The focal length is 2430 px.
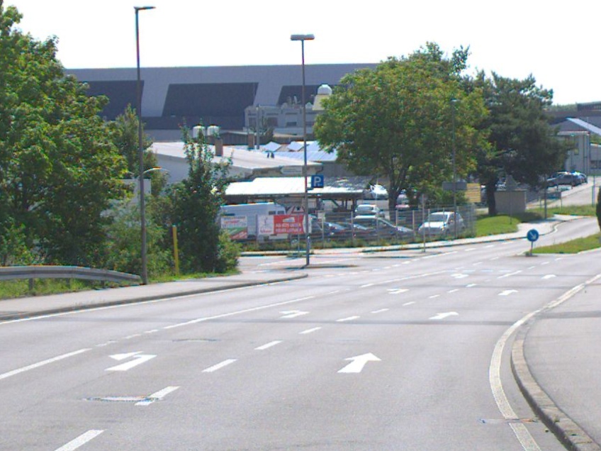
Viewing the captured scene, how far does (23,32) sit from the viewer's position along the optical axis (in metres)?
64.3

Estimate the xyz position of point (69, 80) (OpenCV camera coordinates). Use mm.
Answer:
(-6645, -4145, 70236)

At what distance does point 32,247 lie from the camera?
62291 millimetres

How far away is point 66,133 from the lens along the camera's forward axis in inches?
2595

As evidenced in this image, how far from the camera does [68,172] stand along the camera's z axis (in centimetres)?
6743

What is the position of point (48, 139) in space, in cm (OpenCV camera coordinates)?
(-679, -231, 6565)

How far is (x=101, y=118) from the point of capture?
69420 mm

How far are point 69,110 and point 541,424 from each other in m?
52.8

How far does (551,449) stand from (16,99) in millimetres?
47310

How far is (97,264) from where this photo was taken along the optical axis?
65.3m

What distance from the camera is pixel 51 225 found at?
2647 inches

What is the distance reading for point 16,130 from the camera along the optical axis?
62.2 meters

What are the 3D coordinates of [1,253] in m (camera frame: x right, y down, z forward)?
(-6.67, 0.63, 54.37)

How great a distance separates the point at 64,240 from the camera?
72.7m
